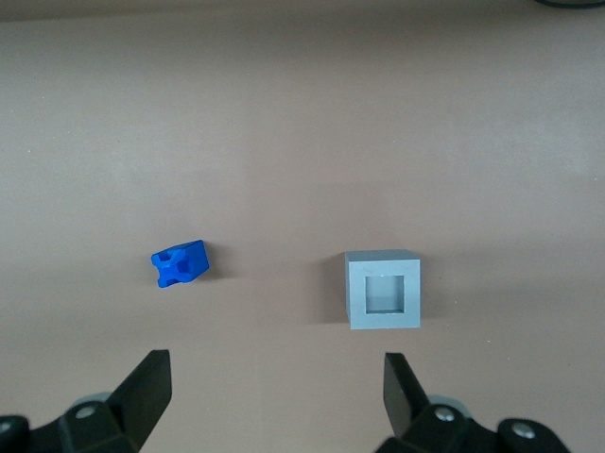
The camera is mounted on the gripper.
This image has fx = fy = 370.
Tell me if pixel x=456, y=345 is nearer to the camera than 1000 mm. Yes.
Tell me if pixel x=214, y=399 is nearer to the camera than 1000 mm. Yes.
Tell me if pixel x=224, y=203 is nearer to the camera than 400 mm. No.
